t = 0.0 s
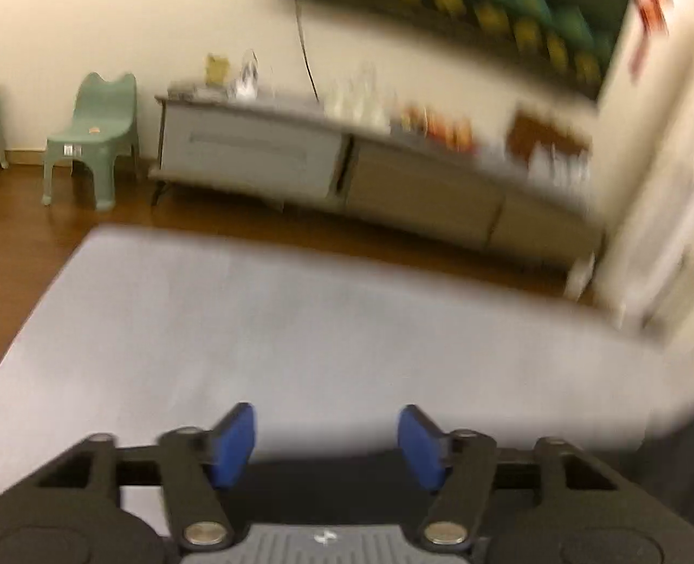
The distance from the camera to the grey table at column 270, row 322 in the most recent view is 39 cm.
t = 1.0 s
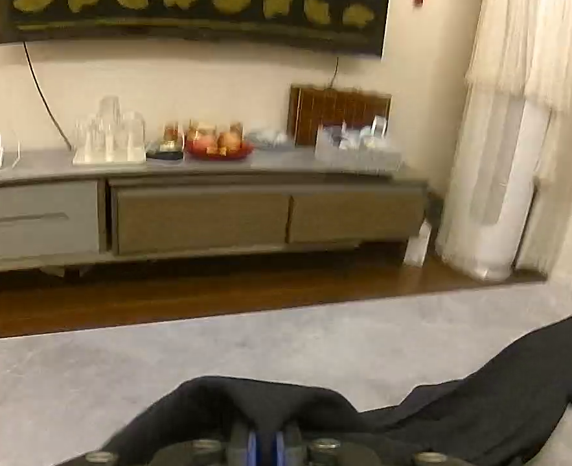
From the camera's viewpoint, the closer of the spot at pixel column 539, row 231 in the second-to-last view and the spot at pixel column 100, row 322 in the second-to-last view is the spot at pixel column 100, row 322 in the second-to-last view.
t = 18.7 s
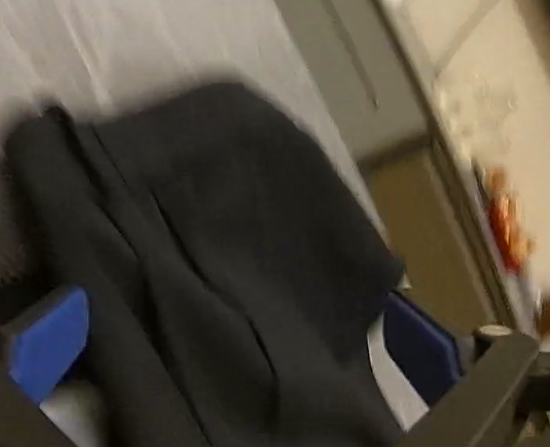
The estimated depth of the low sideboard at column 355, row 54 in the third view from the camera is 131 cm.
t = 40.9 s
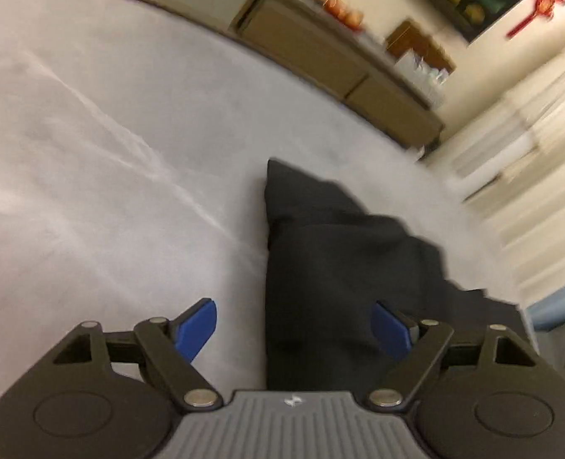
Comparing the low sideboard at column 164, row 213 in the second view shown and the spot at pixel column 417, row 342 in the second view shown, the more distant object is the low sideboard at column 164, row 213 in the second view shown.
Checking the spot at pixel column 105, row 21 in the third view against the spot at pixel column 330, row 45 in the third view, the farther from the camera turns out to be the spot at pixel column 330, row 45 in the third view.
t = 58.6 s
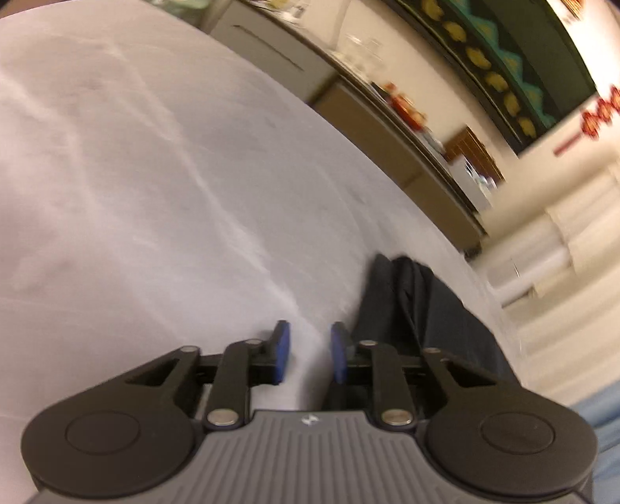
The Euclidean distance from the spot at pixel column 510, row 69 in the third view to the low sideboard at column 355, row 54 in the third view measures 51 cm.
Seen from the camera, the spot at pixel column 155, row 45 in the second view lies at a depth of 149 cm.
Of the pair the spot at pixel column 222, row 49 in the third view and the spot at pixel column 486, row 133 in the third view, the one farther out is the spot at pixel column 486, row 133 in the third view.
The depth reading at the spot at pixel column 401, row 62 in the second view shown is 179 cm.
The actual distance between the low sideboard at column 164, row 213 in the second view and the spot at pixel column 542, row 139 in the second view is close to 142 cm.
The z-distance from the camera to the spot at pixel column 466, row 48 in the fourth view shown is 123 cm.
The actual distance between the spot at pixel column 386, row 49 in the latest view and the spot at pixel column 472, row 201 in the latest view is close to 87 cm.
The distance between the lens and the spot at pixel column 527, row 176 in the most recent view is 135 cm.
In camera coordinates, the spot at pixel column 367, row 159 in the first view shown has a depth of 124 cm.
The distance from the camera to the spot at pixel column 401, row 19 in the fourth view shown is 117 cm.
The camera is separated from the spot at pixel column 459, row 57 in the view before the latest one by 129 cm.
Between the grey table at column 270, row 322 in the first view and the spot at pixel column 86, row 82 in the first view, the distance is 152 cm.
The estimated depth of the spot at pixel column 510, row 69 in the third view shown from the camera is 149 cm.
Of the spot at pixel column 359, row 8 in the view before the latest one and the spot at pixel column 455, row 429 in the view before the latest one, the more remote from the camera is the spot at pixel column 359, row 8 in the view before the latest one.
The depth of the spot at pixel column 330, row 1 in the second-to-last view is 106 cm.
